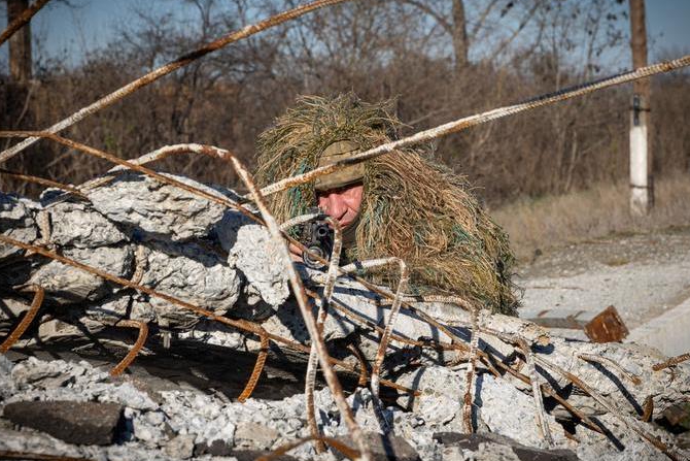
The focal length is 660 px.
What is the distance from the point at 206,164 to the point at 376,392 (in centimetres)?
899

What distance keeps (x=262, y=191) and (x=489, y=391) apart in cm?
156

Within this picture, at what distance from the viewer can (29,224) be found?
2795mm

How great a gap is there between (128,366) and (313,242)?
1.37m

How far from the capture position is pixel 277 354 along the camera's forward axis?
3.36 m

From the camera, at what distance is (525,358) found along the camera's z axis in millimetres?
3490

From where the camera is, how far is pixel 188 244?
121 inches

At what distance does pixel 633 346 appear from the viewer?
408 cm

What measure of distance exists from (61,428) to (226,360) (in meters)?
1.10

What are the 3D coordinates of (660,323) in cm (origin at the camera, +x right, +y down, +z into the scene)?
(285, 84, 589)

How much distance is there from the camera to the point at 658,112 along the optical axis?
2135 cm

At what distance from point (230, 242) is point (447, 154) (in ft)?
38.5

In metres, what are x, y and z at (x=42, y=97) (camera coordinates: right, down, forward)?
(-4.62, -2.03, 10.10)

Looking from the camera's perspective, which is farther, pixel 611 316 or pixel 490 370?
pixel 611 316

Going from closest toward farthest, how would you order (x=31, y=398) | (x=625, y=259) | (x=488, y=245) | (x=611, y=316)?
1. (x=31, y=398)
2. (x=488, y=245)
3. (x=611, y=316)
4. (x=625, y=259)

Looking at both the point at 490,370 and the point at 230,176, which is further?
the point at 230,176

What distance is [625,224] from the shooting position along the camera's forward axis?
12738mm

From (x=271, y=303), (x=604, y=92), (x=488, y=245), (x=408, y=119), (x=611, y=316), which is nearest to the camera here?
(x=271, y=303)

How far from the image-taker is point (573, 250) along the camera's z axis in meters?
11.0

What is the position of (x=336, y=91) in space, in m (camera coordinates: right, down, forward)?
(-0.17, -2.74, 12.94)

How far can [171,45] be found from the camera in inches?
458

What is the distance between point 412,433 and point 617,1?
18013mm

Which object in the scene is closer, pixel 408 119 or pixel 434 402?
pixel 434 402
